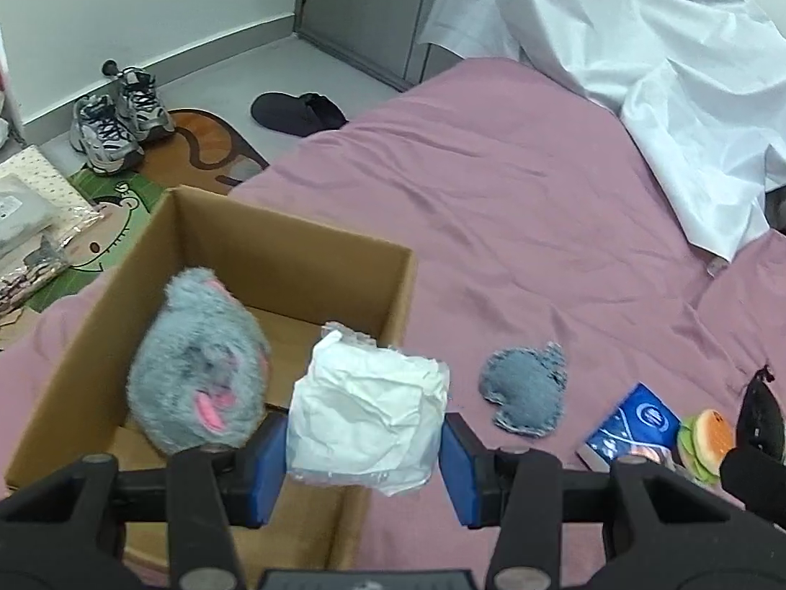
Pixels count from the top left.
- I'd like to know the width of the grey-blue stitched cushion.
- approximately 5.7 cm
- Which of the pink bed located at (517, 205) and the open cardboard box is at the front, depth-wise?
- the open cardboard box
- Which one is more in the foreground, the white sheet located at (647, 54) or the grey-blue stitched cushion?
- the grey-blue stitched cushion
